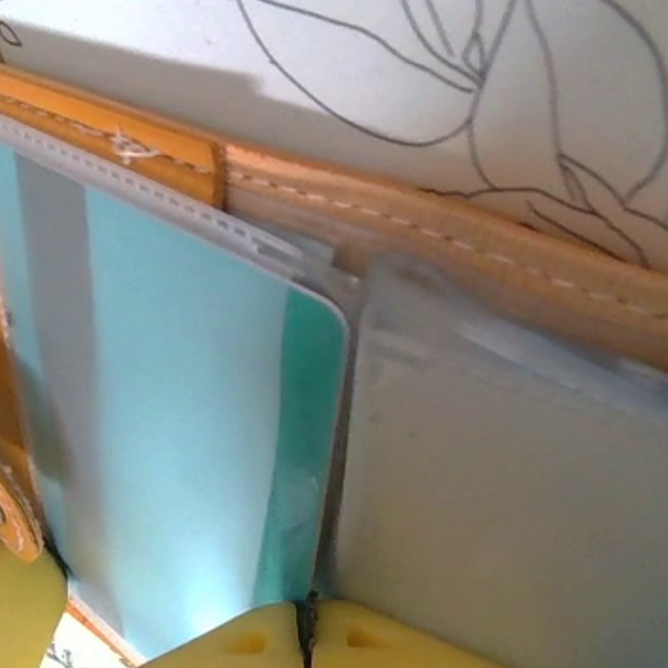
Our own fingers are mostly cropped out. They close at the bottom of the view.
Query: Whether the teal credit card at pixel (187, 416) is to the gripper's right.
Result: No
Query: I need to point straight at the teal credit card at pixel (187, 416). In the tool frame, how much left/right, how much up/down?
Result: Left 14 mm / up 28 mm
